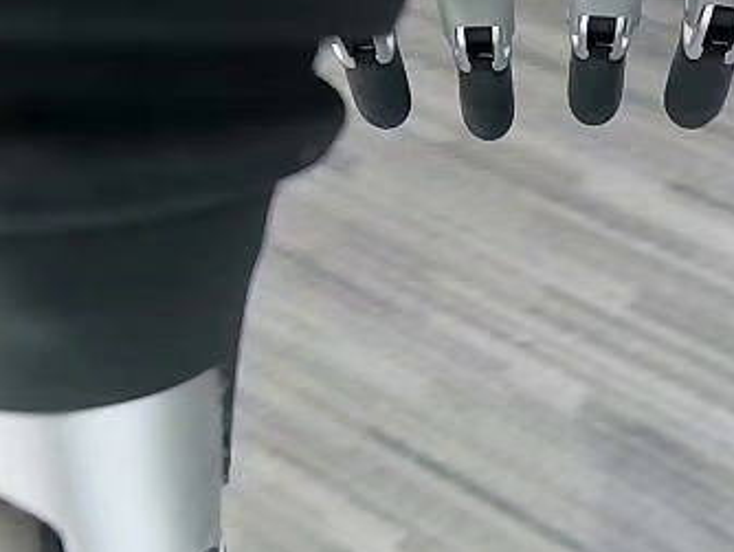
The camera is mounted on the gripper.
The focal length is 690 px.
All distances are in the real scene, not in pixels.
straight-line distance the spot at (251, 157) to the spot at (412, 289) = 60.0 centimeters
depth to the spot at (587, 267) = 61.5 centimeters
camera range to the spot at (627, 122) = 64.2 centimeters
